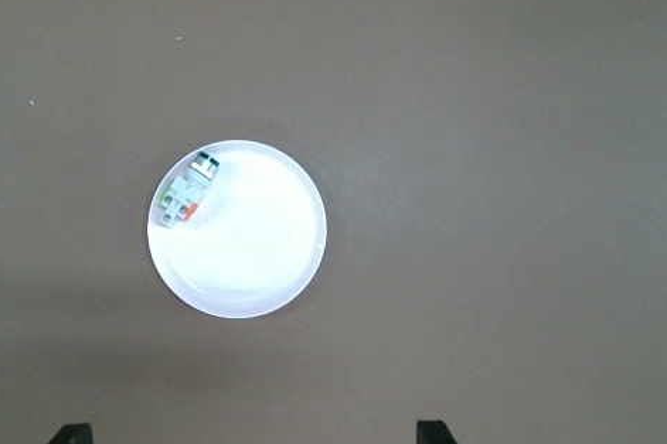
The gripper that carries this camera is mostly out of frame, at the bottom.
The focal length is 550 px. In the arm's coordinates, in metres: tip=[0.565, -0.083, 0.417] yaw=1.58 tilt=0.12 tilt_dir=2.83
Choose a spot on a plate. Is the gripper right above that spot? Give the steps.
Plate: pixel (248, 252)
Spot straight below the gripper: (261, 290)
Gap right in the image: about -0.013 m
Gap up in the image: about 0.040 m
Image right, in the arm's axes = (cos(yaw), sin(yaw)) = (cos(1.58), sin(1.58)) = (-0.009, 1.000)
Image up, in the arm's axes = (-sin(yaw), cos(yaw)) = (-1.000, -0.009)
Move = gap right * image right + gap up * image up = -0.013 * (-0.009, 1.000) + 0.040 * (-1.000, -0.009) = (-0.040, -0.013) m
Target = tip + move = (0.565, -0.083) + (-0.040, -0.013) = (0.525, -0.096) m
Length of the move = sqrt((-0.040)^2 + (-0.013)^2) = 0.042 m
Lined up (within 0.02 m)? 0.042 >= 0.02, so no
